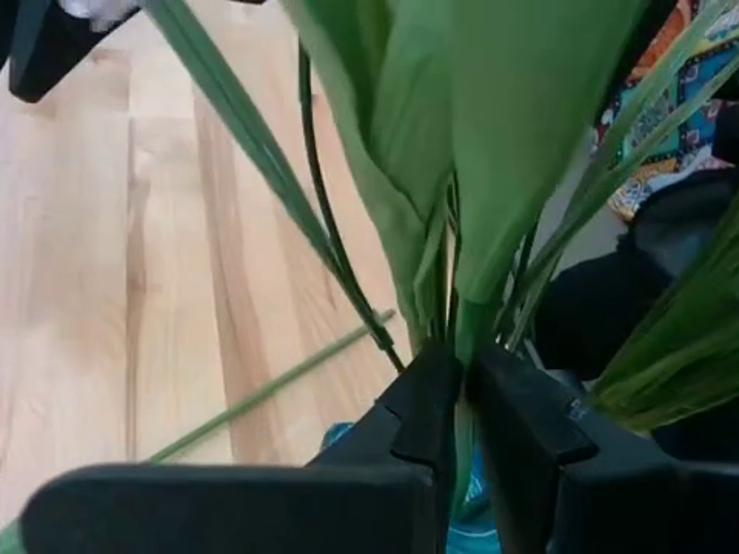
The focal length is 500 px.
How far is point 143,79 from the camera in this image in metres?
0.443

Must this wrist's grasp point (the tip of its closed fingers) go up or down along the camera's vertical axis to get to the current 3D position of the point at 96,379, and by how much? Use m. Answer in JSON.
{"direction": "down", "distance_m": 0.032}

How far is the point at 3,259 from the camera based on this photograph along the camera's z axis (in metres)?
0.298

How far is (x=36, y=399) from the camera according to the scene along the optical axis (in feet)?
0.830

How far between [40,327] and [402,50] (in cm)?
27.1

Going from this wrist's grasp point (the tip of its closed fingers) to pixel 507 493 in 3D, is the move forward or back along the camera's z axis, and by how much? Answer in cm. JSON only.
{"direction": "back", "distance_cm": 3.0}

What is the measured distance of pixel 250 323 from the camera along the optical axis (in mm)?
305

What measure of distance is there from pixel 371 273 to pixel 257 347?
0.321 feet

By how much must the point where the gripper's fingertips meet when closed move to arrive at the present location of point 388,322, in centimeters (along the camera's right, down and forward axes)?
(-0.7, 1.0, 22.2)

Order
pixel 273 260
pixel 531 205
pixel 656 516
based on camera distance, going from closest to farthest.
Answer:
pixel 656 516, pixel 531 205, pixel 273 260

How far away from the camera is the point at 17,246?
305 millimetres

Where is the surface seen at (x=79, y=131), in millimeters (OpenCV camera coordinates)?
(-211, -106, 383)

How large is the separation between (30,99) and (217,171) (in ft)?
0.558

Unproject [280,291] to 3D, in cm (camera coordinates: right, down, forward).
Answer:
(-5.6, 0.9, 32.5)

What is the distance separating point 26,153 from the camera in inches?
13.99

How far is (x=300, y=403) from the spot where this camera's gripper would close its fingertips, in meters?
0.187

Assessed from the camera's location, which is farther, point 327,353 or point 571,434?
point 327,353

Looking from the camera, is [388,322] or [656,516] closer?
[656,516]

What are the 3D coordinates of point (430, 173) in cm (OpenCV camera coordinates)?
(1.2, -1.9, 9.3)

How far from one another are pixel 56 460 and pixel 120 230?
14.7cm

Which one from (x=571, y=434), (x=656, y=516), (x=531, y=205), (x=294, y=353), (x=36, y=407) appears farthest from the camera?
(x=294, y=353)

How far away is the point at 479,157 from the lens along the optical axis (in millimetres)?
84

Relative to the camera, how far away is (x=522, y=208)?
0.287 feet

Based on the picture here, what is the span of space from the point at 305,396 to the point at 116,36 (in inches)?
15.59

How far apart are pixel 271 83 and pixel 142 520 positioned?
0.508m

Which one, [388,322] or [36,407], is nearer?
[36,407]

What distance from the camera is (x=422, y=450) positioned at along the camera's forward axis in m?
0.062
